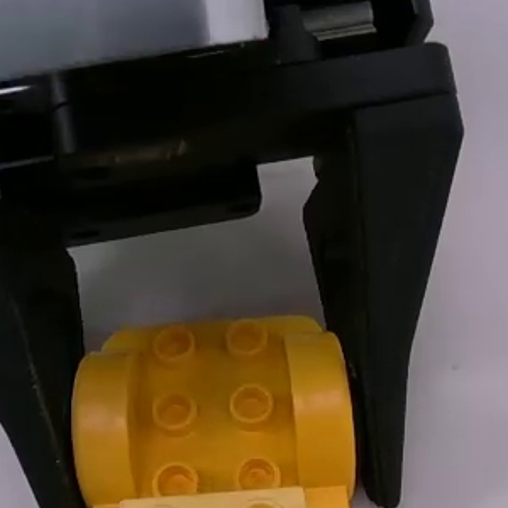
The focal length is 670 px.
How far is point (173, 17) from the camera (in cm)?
6.9
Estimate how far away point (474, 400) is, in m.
0.16
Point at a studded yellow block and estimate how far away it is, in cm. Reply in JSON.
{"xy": [209, 407], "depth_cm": 12.9}
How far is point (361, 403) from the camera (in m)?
0.13
